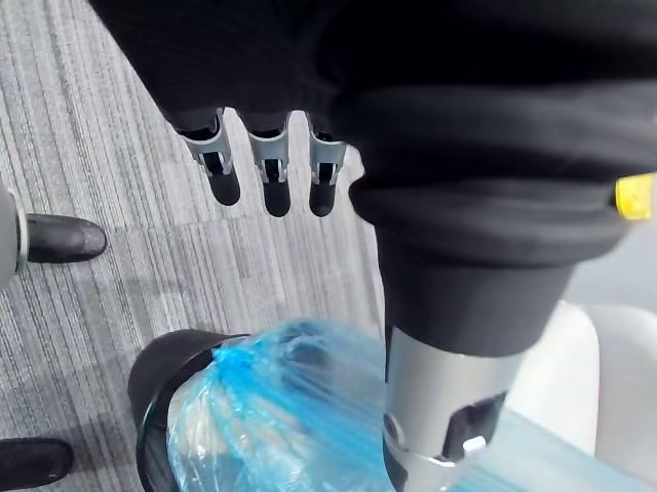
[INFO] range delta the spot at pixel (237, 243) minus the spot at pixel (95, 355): 13.4 cm
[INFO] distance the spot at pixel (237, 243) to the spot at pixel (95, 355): 27.6 cm
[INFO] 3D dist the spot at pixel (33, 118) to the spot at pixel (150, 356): 37.2 cm
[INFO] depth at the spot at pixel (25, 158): 41.7 cm
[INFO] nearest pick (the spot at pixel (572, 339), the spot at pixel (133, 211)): the spot at pixel (133, 211)
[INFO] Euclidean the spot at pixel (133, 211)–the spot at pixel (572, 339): 88.9 cm
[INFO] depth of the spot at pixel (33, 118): 42.2 cm
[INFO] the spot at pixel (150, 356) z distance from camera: 47.7 cm
